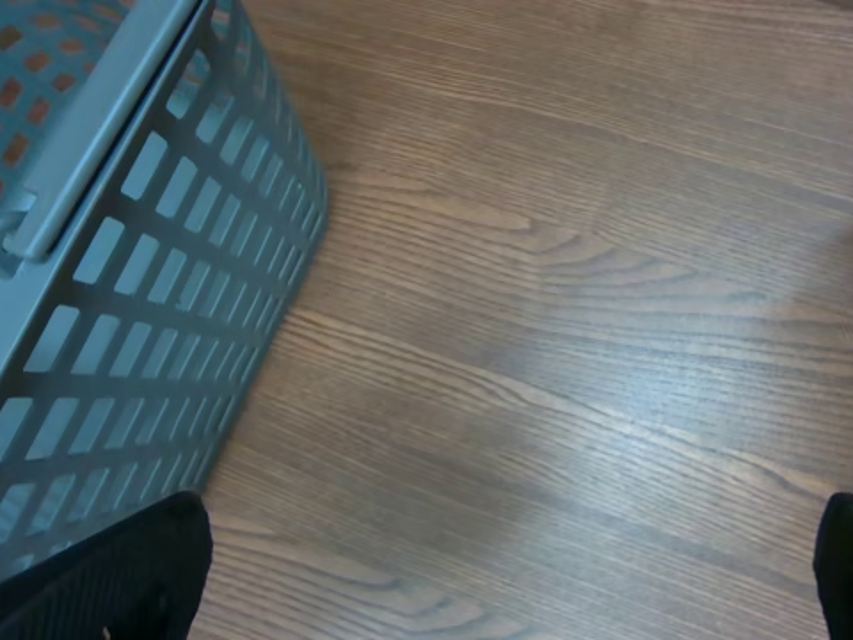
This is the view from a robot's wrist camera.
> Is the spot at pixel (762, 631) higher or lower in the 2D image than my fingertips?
In the 2D image, the spot at pixel (762, 631) appears lower than the fingertips.
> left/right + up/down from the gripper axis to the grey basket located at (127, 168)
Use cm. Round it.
You'd move 13 centimeters to the left and 3 centimeters up.
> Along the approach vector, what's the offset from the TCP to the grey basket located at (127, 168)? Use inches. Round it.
Roughly 5 inches.
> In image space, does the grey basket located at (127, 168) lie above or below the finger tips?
In the shot, the grey basket located at (127, 168) is above the finger tips.
